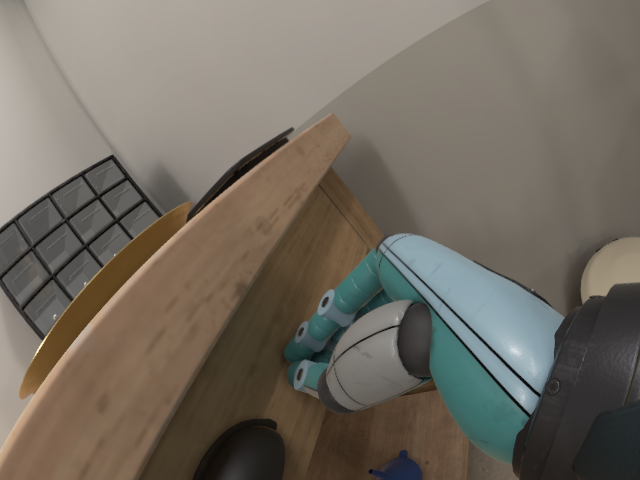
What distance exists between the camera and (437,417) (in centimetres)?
50.8

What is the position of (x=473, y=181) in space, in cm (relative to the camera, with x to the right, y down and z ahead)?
(30.4, -11.6, 47.9)

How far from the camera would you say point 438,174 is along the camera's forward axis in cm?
49.4

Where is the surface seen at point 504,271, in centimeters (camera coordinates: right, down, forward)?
(45.3, 7.7, 56.8)

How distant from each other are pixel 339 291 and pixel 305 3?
1.648ft

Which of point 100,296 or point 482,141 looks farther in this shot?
point 482,141

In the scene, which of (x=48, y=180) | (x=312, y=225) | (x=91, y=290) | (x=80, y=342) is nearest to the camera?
(x=80, y=342)

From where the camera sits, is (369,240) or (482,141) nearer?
(369,240)

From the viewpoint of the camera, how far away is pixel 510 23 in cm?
28.6

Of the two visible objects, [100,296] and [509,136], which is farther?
[509,136]

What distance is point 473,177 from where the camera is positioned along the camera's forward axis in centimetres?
47.4

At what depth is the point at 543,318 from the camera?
52mm

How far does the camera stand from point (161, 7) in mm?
400

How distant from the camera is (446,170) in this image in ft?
1.59

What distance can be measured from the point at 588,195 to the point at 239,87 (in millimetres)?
796

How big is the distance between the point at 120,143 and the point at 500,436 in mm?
968

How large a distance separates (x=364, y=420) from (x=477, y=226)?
0.58m

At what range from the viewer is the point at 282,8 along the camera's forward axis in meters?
0.38

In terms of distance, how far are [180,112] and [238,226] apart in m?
0.58

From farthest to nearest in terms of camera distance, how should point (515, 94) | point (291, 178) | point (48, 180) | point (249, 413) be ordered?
point (48, 180) > point (515, 94) > point (291, 178) > point (249, 413)

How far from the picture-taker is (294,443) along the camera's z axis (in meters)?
0.16

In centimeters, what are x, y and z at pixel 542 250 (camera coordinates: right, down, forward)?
(52.9, 2.5, 50.4)

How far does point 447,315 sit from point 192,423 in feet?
0.47
